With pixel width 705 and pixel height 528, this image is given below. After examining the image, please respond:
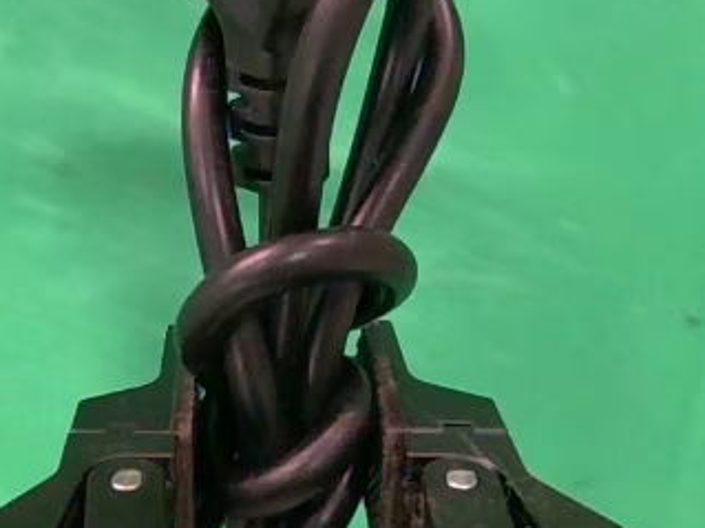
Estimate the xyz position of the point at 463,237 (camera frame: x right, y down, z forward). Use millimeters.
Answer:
(25, -6, 236)

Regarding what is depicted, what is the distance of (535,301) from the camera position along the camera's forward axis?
24.0 centimetres

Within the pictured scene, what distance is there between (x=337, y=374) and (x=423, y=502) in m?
0.033

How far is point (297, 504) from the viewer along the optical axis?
0.477 feet

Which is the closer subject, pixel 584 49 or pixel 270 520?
pixel 270 520

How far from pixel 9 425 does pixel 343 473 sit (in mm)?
125

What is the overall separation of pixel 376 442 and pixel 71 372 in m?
0.117

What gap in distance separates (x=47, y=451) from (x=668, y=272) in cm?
16.0

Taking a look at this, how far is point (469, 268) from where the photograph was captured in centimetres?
23.8

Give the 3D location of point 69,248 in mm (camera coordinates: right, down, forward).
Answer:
(-70, -4, 232)

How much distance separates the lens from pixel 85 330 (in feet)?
0.769

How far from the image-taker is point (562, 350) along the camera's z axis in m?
0.242

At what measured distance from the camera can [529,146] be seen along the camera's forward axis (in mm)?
234

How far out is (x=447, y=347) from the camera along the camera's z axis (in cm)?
24.0

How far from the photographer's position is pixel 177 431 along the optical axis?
13.1 centimetres

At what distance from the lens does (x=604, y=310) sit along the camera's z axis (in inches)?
9.54

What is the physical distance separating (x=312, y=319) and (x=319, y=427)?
0.055 feet

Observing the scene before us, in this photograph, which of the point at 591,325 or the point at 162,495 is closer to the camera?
the point at 162,495

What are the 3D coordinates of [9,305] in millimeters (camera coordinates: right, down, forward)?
(-86, 10, 232)

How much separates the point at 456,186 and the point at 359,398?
98mm

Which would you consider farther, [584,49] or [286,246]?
[584,49]
